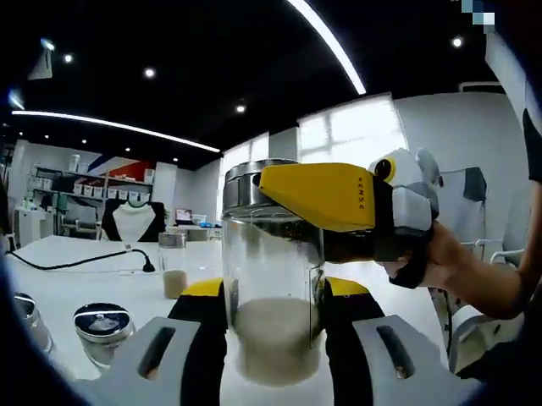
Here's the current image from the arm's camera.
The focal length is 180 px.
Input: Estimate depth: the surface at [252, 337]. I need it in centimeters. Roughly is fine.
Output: Maybe 7 cm.
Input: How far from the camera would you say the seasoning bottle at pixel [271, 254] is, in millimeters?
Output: 77 mm, roughly.
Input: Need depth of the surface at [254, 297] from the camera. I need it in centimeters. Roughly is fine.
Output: Somewhere near 7 cm.
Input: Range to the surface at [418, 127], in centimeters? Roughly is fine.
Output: Looks like 160 cm.
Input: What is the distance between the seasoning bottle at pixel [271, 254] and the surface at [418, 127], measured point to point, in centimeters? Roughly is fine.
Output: Estimated: 257 cm.
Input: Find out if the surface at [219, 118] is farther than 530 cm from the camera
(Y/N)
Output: N.
